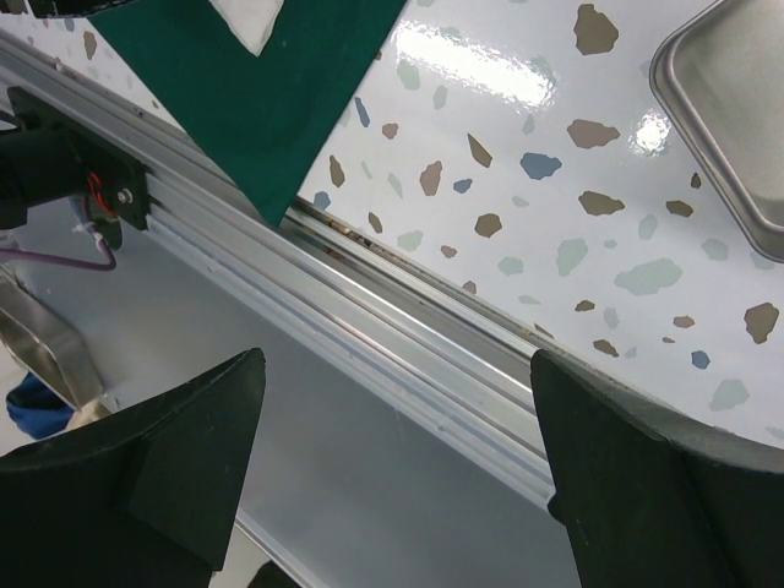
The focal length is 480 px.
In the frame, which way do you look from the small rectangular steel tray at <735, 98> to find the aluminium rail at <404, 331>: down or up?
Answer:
down
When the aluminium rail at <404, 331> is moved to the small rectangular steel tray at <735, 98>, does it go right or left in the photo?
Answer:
right
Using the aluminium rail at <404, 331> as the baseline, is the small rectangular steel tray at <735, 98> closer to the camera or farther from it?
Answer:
closer
